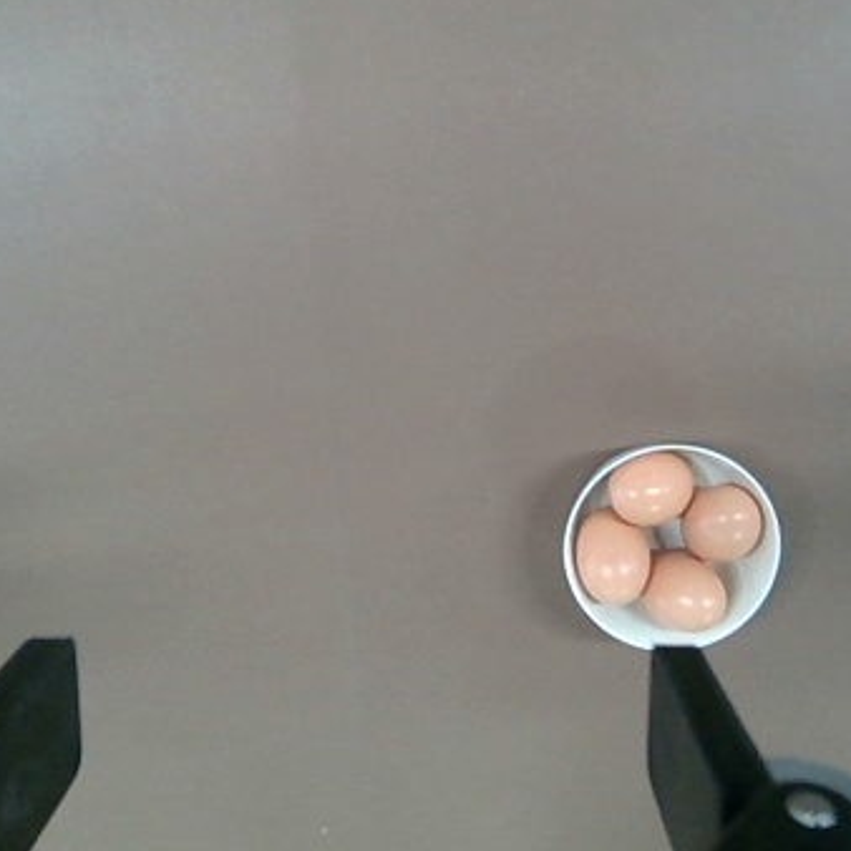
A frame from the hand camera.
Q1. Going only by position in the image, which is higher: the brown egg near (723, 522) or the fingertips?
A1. the brown egg near (723, 522)

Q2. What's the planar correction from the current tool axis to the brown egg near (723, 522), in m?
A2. 0.172 m to the right, then 0.098 m down

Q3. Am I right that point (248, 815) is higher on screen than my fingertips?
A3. no

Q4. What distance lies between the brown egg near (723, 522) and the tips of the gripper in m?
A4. ~0.410 m

